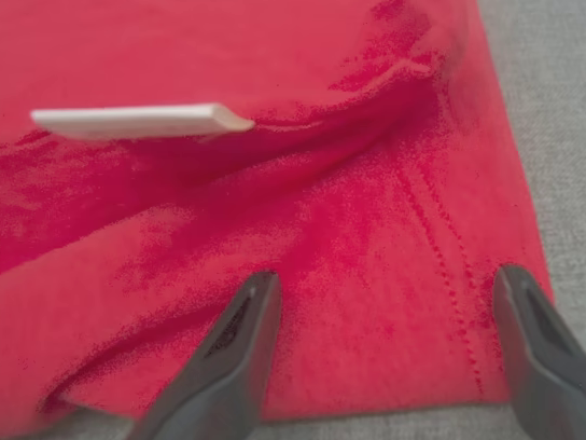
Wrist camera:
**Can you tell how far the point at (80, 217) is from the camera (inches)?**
5.0

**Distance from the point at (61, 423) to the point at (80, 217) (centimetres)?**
4.4

